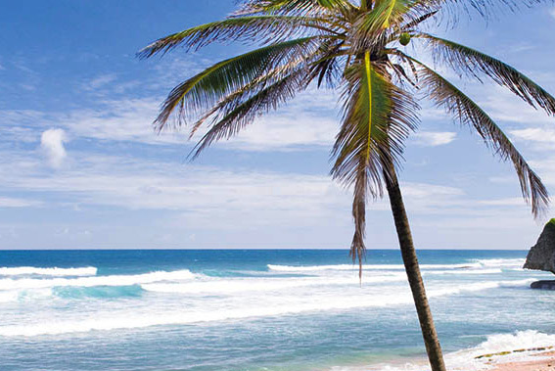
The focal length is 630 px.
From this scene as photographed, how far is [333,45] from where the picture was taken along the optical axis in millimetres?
6669

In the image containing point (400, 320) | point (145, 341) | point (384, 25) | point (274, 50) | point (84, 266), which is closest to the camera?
point (384, 25)

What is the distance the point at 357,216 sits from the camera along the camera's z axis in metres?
5.81

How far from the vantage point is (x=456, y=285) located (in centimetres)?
4599

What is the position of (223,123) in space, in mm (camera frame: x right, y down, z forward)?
(-632, -776, 7859)

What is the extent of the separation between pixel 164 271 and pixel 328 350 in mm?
49893

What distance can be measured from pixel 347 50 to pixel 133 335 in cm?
1931

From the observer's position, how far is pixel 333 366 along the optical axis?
1784 cm

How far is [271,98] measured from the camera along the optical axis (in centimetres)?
734

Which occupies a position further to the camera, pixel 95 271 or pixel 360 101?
pixel 95 271

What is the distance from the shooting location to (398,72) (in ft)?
21.0

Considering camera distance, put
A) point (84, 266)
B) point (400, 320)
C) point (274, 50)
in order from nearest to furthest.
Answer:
point (274, 50), point (400, 320), point (84, 266)

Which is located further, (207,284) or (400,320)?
(207,284)

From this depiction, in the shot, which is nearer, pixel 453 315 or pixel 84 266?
pixel 453 315

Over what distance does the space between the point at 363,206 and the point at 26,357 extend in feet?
54.0

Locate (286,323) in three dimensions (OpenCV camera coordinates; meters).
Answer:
(0.49, 5.44, 26.39)

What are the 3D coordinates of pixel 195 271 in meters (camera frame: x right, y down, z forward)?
(-8.03, 8.50, 67.61)

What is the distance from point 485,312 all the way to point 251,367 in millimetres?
15614

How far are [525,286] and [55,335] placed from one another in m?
33.1

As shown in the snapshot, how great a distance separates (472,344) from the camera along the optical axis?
21.0 metres

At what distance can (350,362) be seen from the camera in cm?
1834

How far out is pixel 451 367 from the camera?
1673 cm

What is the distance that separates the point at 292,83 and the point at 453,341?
55.5 ft
